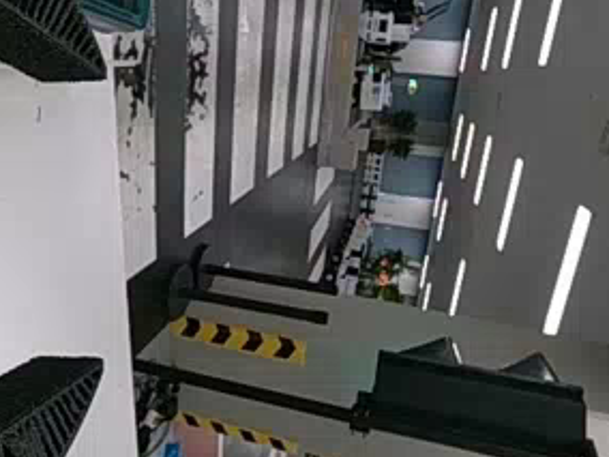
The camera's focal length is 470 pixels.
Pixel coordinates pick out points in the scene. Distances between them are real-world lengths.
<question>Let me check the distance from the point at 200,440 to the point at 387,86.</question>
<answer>7817 mm.</answer>
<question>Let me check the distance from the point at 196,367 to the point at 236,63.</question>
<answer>1966 mm.</answer>
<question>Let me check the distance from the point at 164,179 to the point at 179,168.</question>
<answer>166 mm.</answer>
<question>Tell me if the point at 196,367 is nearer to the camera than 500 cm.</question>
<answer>Yep.</answer>
